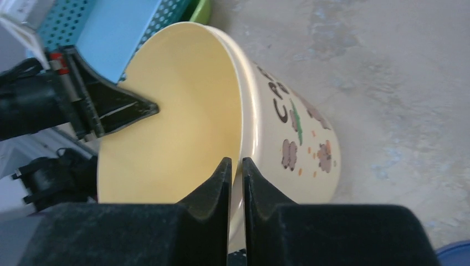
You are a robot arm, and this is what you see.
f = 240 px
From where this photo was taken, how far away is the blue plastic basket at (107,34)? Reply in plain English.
Approximately 51.2 cm.

